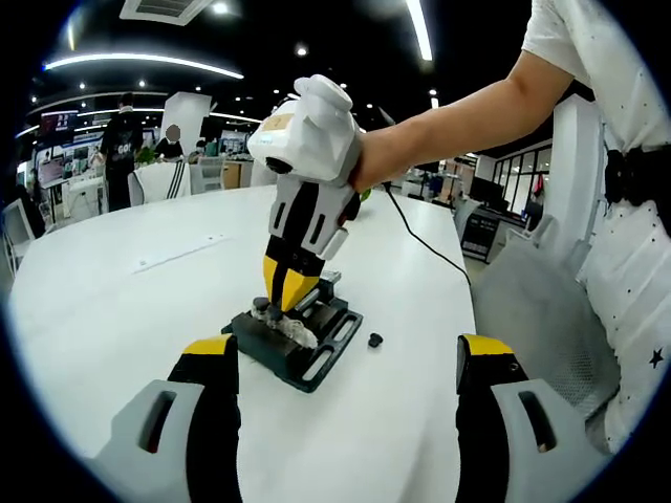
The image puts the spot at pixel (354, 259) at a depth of 0.53 metres.
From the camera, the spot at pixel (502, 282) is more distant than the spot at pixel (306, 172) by 0.19 metres.
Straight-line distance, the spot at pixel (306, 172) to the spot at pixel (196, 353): 0.14 metres.
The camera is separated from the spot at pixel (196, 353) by 0.07 metres.
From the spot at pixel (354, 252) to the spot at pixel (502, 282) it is 0.37 metres.
